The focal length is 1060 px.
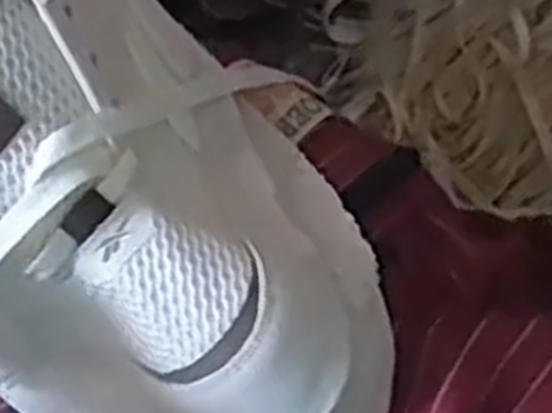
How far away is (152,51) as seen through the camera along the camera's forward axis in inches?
13.31

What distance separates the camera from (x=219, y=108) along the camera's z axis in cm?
35.7

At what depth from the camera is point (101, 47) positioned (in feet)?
1.039

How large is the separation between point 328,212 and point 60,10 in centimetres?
11.5

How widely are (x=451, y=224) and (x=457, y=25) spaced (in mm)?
348

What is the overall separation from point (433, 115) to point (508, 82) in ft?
0.171

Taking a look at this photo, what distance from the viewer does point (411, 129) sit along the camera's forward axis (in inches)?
29.99

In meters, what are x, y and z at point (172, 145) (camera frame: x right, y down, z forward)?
(-0.032, -0.019, 0.329)

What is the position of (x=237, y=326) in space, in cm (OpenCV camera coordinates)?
(-1.1, 3.5, 30.9)

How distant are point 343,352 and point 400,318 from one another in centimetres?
3.7

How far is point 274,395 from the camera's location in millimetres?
315

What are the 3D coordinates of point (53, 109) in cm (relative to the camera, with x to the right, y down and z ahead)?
(-6.4, -2.8, 30.2)

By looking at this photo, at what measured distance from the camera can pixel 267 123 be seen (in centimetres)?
37.9

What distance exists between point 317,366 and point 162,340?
47 mm

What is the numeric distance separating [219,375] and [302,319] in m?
0.030

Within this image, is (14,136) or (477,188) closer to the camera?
(14,136)

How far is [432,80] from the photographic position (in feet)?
2.449

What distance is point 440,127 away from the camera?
760 millimetres

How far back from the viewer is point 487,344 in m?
0.359
